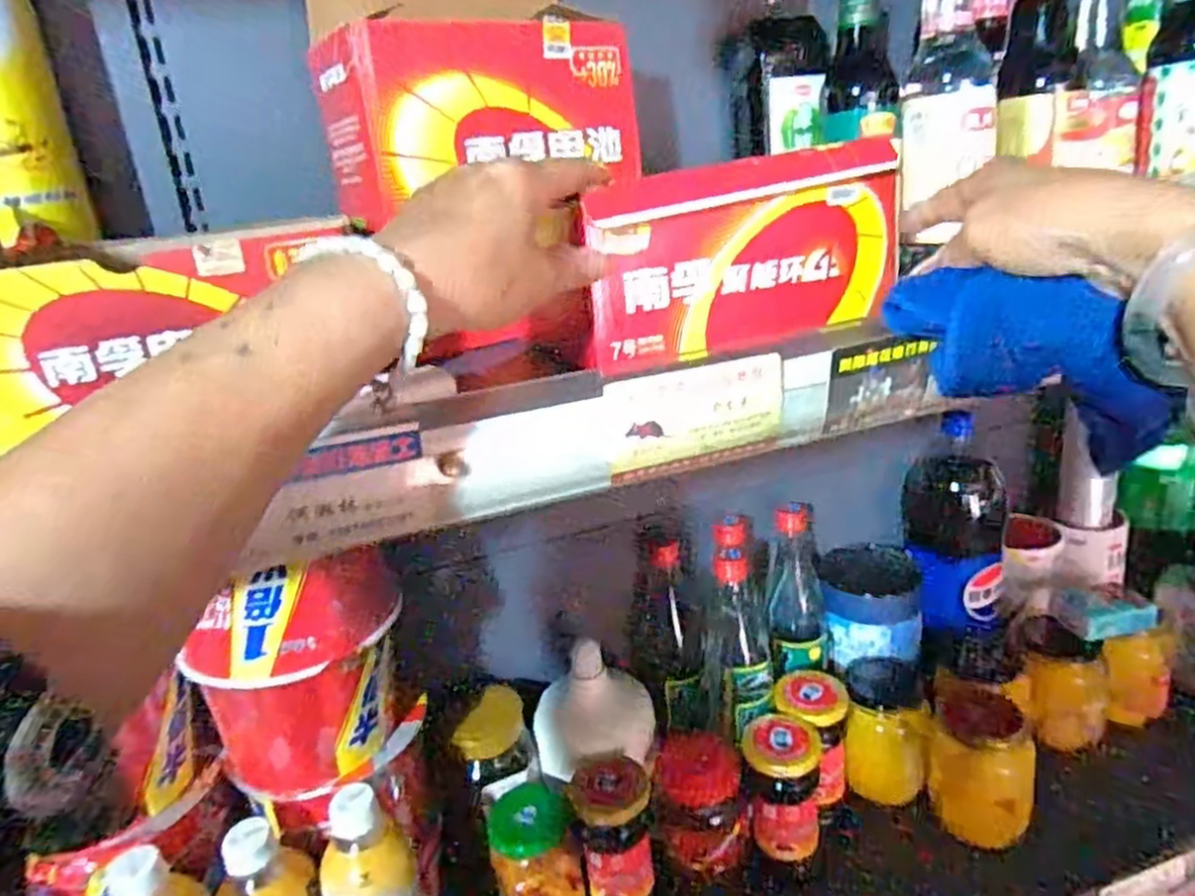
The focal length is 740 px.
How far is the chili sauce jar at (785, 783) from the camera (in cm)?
62.3
